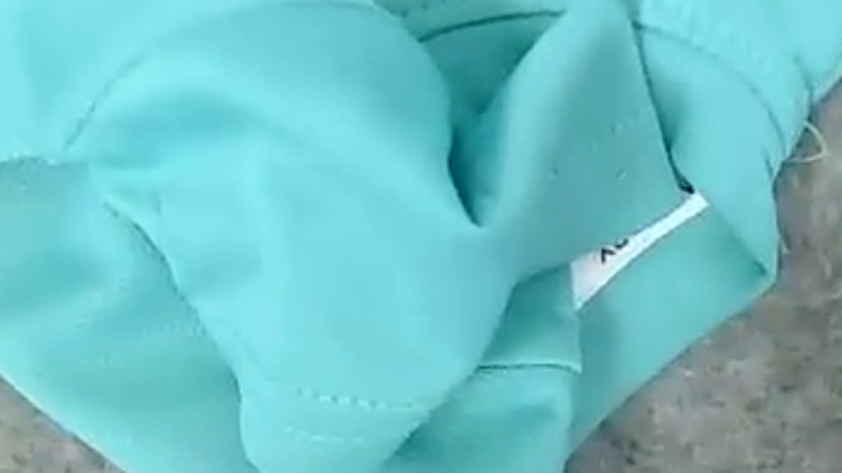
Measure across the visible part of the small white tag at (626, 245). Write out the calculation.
Actual size ≈ 2.6 cm
Endpoints: (573, 287), (692, 195)
Size in pixels = √((692 − 573)² + (287 − 195)²) = 150 px
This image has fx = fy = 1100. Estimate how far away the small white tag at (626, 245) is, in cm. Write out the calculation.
Depth = focal length × actual size / size in pixels = 1100 × 2.6 / 150 = 19.1 cm
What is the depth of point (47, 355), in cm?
18.3
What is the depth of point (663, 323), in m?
0.195
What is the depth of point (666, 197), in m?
0.187
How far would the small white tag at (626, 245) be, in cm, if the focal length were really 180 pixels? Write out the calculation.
Depth = focal length × actual size / size in pixels = 180 × 2.6 / 150 = 3.1 cm
